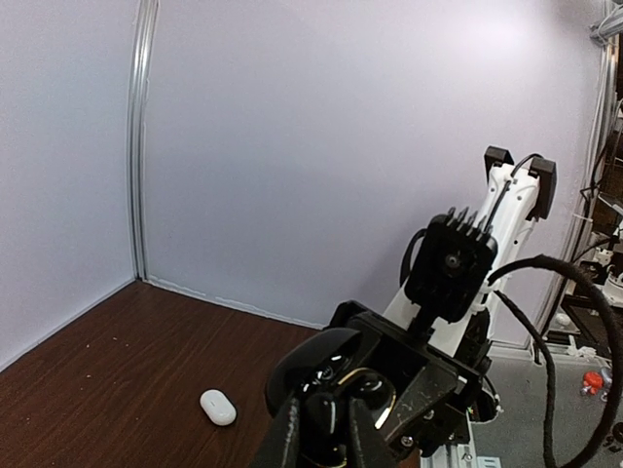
[request] Which sits closer to the camera, the surface at (500, 432) or the surface at (401, 444), in this frame?
[reply] the surface at (401, 444)
[request] If I drew a straight line from the white pebble-like case at pixel (218, 407) to the surface at (343, 108), how long would it be in metres? No need to be exact.
[reply] 0.56 metres
[request] Does the surface at (336, 324) fall at a range of less than 0.4 metres from the camera?
[reply] yep
[request] How far into the scene is the white pebble-like case at pixel (218, 407), counting from the camera in metres? No need to be exact.
[reply] 0.42 metres
[request] how far between the surface at (508, 78) and the surface at (480, 20)
Report lengths in metres. No need to be exact.
[reply] 0.13 metres
[request] From this vantage point, how far off is the surface at (343, 108) in metres? No need to be exact.
[reply] 0.59 metres
[request] What's the camera depth reading for the surface at (448, 257) in metres? No need to be exact.
[reply] 0.15 metres
[request] Quick sanity check: the surface at (480, 20) more than 0.26 metres out from the camera?
[reply] yep
